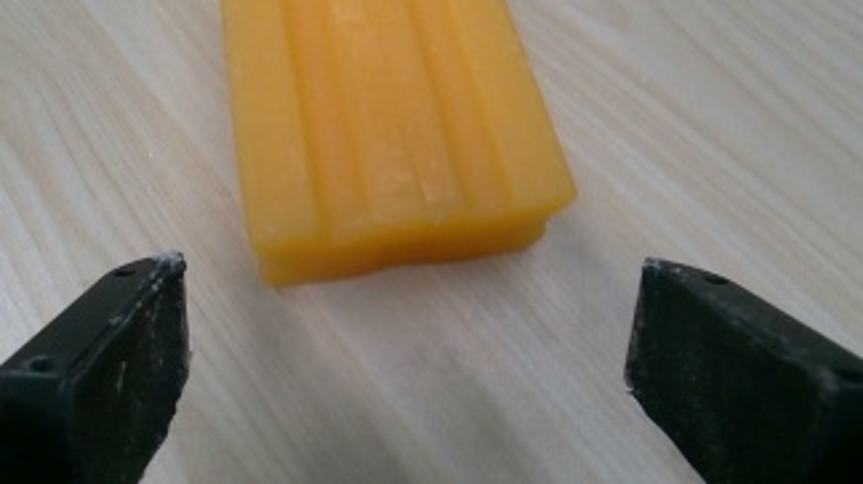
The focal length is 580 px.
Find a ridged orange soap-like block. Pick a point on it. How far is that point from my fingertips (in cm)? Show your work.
Where the fingertips would meet: pixel (396, 275), depth: about 11.2 cm
Ridged orange soap-like block: pixel (387, 94), depth: about 13.3 cm
Ahead = object depth - fingertip depth = 13.3 - 11.2 = 2.1 cm
Right of the fingertips: about 0.0 cm
Down from the fingertips: about -4.0 cm
Straight-line distance = sqrt(ahead^2 + right^2 + down^2) = sqrt(2.1^2 + 0.0^2 + (-4.0)^2) = 4.5 cm
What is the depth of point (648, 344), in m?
0.087
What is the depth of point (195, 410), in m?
0.134
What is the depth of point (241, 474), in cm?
12.9
